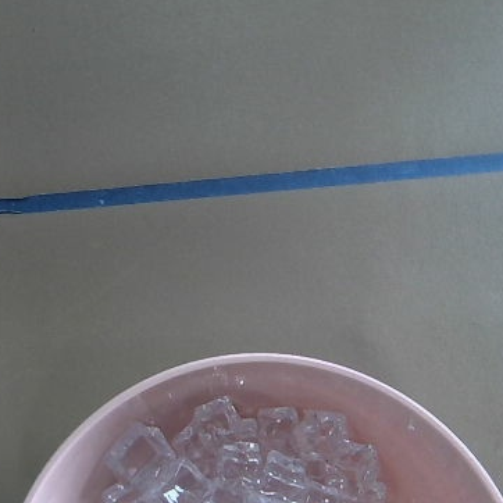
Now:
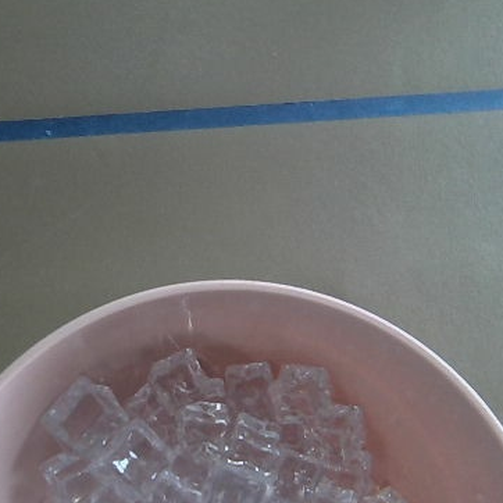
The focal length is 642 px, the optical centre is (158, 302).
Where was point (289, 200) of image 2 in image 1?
[313, 257]
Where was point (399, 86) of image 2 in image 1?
[412, 152]
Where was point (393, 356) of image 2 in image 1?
[397, 413]
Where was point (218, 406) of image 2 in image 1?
[252, 445]
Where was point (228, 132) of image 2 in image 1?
[259, 197]
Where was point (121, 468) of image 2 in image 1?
[171, 501]
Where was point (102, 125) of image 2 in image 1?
[148, 194]
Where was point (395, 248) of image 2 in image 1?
[409, 298]
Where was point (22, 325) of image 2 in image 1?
[83, 370]
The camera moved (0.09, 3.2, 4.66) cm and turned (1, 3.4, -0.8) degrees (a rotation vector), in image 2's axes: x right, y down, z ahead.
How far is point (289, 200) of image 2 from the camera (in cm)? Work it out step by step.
Same point in image 1: (313, 257)
Lens distortion: small
Corrected for the turn = (313, 257) rotated by (-1, -3.4, 0.8) degrees = (274, 271)
Parallax in y = 271 - 200 = 71 px
Pixels from centre = 271 - 302 = -31 px
Depth = (focal length · move down - pixels from centre · move ahead) / parallax = (642 · 3.2 - (-31) · 4.66) / 71 = (2054.4 - (-144.46)) / 71 = 2198.86 / 71 = 31.0 cm
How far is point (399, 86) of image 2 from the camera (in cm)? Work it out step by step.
Same point in image 1: (412, 152)
Lens distortion: small
Corrected for the turn = (412, 152) rotated by (-1, -3.4, 0.8) degrees = (370, 170)
Parallax in y = 170 - 86 = 84 px
Pixels from centre = 170 - 302 = -132 px
Depth = (focal length · move down - pixels from centre · move ahead) / parallax = (642 · 3.2 - (-132) · 4.66) / 84 = (2054.4 - (-615.12)) / 84 = 2669.52 / 84 = 31.8 cm
